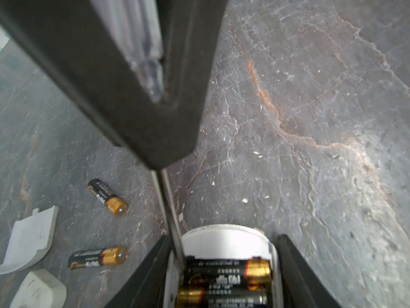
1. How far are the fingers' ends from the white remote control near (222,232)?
0.008 m
